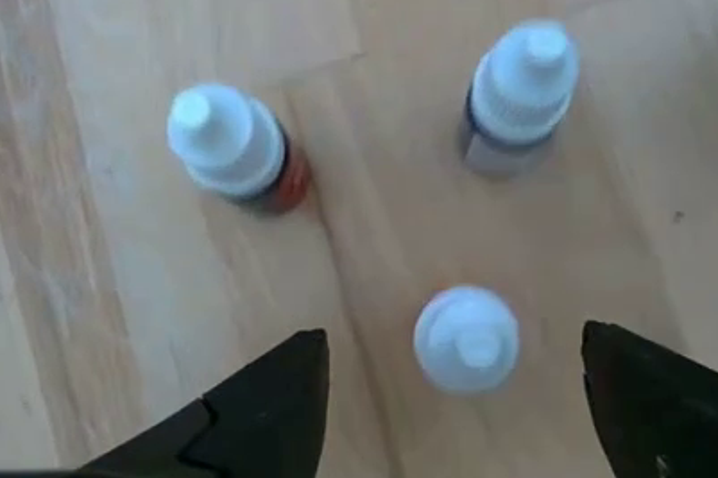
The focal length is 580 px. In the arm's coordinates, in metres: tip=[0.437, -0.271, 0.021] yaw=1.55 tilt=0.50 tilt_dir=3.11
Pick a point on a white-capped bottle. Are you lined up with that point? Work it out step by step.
White-capped bottle: pixel (466, 341)
Spot straight below the gripper: (451, 340)
Gap right in the picture ≈ -0.001 m
Gap up in the picture ≈ 0.000 m
Picture right, in the arm's axes = (cos(yaw), sin(yaw)) = (cos(1.55), sin(1.55)) = (0.021, 1.000)
Picture up, in the arm's axes = (-sin(yaw), cos(yaw)) = (-1.000, 0.021)
Move = gap right * picture right + gap up * picture up = -0.001 * (0.021, 1.000) + 0.000 * (-1.000, 0.021) = (0.000, -0.001) m
New position = tip + move = (0.437, -0.271) + (0.000, -0.001) = (0.437, -0.272) m
Distance to move = sqrt(0.000^2 + (-0.001)^2) = 0.001 m
Lined up (within 0.02 m)? 0.001 < 0.02, so yes
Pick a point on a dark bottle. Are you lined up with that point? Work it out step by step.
Dark bottle: pixel (520, 97)
Spot straight below the gripper: (451, 340)
Gap right in the picture ≈ 0.009 m
Gap up in the picture ≈ 0.038 m
Picture right, in the arm's axes = (cos(yaw), sin(yaw)) = (cos(1.55), sin(1.55)) = (0.021, 1.000)
Picture up, in the arm's axes = (-sin(yaw), cos(yaw)) = (-1.000, 0.021)
Move = gap right * picture right + gap up * picture up = 0.009 * (0.021, 1.000) + 0.038 * (-1.000, 0.021) = (-0.038, 0.010) m
New position = tip + move = (0.437, -0.271) + (-0.038, 0.010) = (0.399, -0.261) m
Distance to move = sqrt((-0.038)^2 + 0.010^2) = 0.039 m
Lined up (within 0.02 m)? 0.039 >= 0.02, so no
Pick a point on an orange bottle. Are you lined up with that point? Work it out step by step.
Orange bottle: pixel (233, 147)
Spot straight below the gripper: (451, 340)
Gap right in the picture ≈ -0.037 m
Gap up in the picture ≈ 0.031 m
Picture right, in the arm's axes = (cos(yaw), sin(yaw)) = (cos(1.55), sin(1.55)) = (0.021, 1.000)
Picture up, in the arm's axes = (-sin(yaw), cos(yaw)) = (-1.000, 0.021)
Move = gap right * picture right + gap up * picture up = -0.037 * (0.021, 1.000) + 0.031 * (-1.000, 0.021) = (-0.032, -0.036) m
New position = tip + move = (0.437, -0.271) + (-0.032, -0.036) = (0.405, -0.307) m
Distance to move = sqrt((-0.032)^2 + (-0.036)^2) = 0.048 m
Lined up (within 0.02 m)? 0.048 >= 0.02, so no
